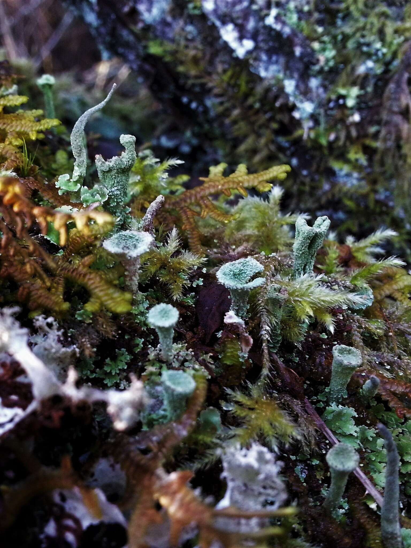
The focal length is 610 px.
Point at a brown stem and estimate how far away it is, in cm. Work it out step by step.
Location: (334, 441)
Endpoints: (304, 401), (382, 505)
Size in the image = sqrt((382 - 304)^2 + (505 - 401)^2) = 130 px
True size: about 2.2 cm
Depth = focal length * true size / size in the image = 610 * 2.2 / 130 = 10.3 cm
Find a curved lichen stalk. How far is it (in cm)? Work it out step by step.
Location: (80, 149)
Endpoints: (61, 193), (113, 84)
Size in the image = sqrt((113 - 61)^2 + (193 - 84)^2) = 121 px
True size: about 2.2 cm
Depth = focal length * true size / size in the image = 610 * 2.2 / 121 = 11.1 cm
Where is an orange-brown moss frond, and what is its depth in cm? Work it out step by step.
Location: (215, 189)
Endpoints: (165, 224), (286, 165)
Size in the image = sqrt((286 - 165)^2 + (224 - 165)^2) = 135 px
True size: about 2.7 cm
Depth = focal length * true size / size in the image = 610 * 2.7 / 135 = 12.2 cm
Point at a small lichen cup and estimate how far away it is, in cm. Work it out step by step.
Location: (340, 472)
Endpoints: (331, 509), (346, 443)
Size in the image = sqrt((346 - 331)^2 + (509 - 443)^2) = 68 px
True size: about 1.0 cm
Depth = focal length * true size / size in the image = 610 * 1.0 / 68 = 9.0 cm
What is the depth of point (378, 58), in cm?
15.4
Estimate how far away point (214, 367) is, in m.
0.104
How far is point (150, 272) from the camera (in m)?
0.111
